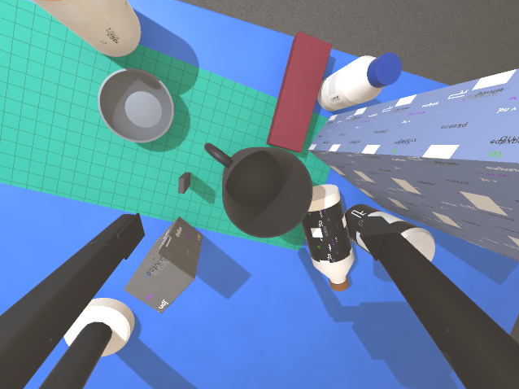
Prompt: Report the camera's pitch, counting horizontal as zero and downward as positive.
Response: 74 degrees

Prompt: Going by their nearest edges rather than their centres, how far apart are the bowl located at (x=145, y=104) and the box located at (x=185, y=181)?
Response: 54 millimeters

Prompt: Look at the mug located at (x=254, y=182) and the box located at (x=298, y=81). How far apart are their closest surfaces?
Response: 8 millimeters

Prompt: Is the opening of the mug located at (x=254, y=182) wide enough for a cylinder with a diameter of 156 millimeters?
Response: no

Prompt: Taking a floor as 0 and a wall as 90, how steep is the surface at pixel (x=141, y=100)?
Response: 0 degrees

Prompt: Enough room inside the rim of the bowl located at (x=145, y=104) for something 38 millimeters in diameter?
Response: yes

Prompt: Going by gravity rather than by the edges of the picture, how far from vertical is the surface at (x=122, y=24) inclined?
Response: 0 degrees

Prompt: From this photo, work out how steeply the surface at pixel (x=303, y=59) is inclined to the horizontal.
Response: 0 degrees

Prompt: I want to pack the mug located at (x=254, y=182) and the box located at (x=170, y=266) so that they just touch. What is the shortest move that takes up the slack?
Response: 70 millimeters

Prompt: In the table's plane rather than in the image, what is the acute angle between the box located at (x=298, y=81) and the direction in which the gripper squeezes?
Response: 76 degrees

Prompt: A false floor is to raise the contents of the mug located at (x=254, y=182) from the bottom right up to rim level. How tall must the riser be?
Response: 112 millimeters

